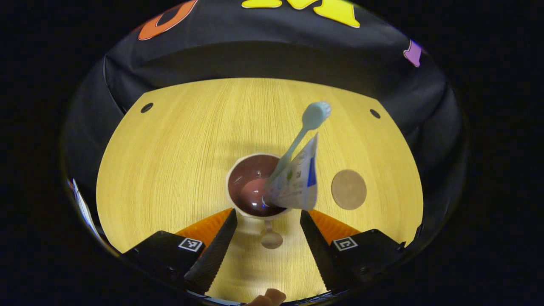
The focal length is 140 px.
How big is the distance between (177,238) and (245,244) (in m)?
0.138

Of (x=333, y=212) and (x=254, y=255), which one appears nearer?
(x=254, y=255)

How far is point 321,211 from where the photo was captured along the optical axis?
0.205m

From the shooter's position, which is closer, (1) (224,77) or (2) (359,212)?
(2) (359,212)

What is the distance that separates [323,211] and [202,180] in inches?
8.55

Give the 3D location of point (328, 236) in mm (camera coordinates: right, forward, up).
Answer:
(46, 83, -72)

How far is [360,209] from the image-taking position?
0.209m

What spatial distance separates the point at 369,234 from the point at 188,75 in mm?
571

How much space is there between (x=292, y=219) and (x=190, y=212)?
0.168 m

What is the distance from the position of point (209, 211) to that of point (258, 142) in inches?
6.65

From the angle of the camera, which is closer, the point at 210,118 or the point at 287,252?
the point at 287,252

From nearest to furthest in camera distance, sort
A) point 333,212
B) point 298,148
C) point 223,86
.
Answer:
point 333,212, point 298,148, point 223,86

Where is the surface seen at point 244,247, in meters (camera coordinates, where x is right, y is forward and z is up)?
(-0.041, 0.163, -0.160)

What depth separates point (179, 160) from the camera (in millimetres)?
220

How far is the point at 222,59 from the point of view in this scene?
289 millimetres

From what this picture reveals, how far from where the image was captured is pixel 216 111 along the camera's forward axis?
290 millimetres

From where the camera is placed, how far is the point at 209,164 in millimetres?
226

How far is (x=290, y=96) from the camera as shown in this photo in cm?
34.5

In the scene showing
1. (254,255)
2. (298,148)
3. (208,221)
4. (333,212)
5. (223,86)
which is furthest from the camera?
(223,86)

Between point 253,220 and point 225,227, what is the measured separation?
93 millimetres

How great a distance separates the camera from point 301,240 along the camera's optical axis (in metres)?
0.177

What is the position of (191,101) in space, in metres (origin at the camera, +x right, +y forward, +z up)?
(-0.220, 0.303, 0.174)

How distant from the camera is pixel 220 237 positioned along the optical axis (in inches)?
3.51
